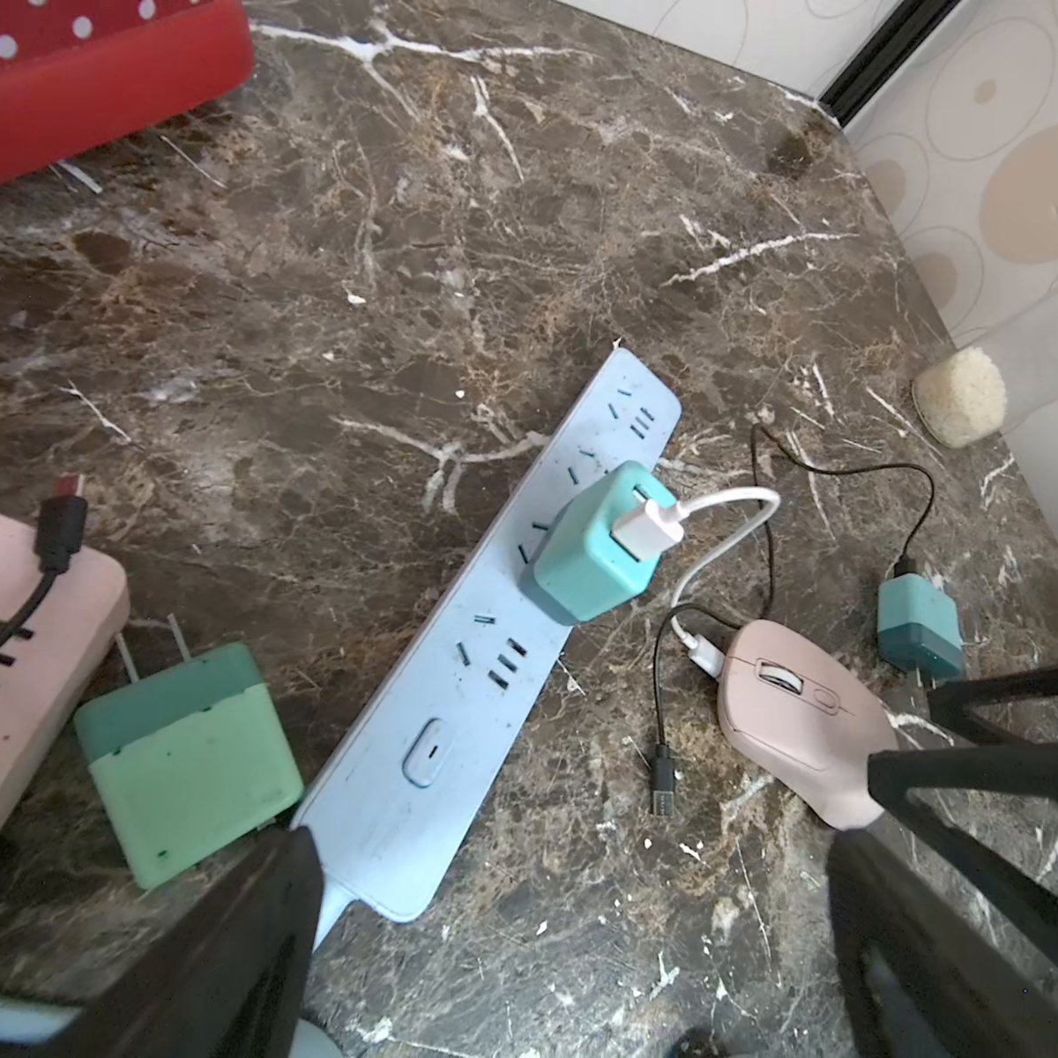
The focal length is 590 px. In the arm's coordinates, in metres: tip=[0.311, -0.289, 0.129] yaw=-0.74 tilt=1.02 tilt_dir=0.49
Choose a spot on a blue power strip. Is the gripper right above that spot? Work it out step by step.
Blue power strip: pixel (460, 715)
Spot straight below the gripper: (411, 855)
Offset right in the picture ~ 0.011 m
Offset up in the picture ~ 0.037 m
Picture right, in the arm's axes = (cos(yaw), sin(yaw)) = (cos(-0.74), sin(-0.74)) = (0.738, -0.674)
Picture up, in the arm's axes = (-sin(yaw), cos(yaw)) = (0.674, 0.738)
Move = offset right * picture right + offset up * picture up = 0.011 * (0.738, -0.674) + 0.037 * (0.674, 0.738) = (0.033, 0.020) m
New position = tip + move = (0.311, -0.289) + (0.033, 0.020) = (0.344, -0.269) m
Distance to move = sqrt(0.033**2 + 0.020**2) = 0.039 m
Lined up (within 0.02 m)? 0.039 >= 0.02, so no
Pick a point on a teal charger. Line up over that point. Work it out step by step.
Teal charger: pixel (593, 551)
Spot straight below the gripper: (411, 855)
Offset right in the picture ~ 0.032 m
Offset up in the picture ~ 0.076 m
Picture right, in the arm's axes = (cos(yaw), sin(yaw)) = (cos(-0.74), sin(-0.74)) = (0.738, -0.674)
Picture up, in the arm's axes = (-sin(yaw), cos(yaw)) = (0.674, 0.738)
Move = offset right * picture right + offset up * picture up = 0.032 * (0.738, -0.674) + 0.076 * (0.674, 0.738) = (0.075, 0.035) m
New position = tip + move = (0.311, -0.289) + (0.075, 0.035) = (0.386, -0.254) m
Distance to move = sqrt(0.075**2 + 0.035**2) = 0.083 m
Lined up before moving (within 0.02 m)? 0.083 >= 0.02, so no
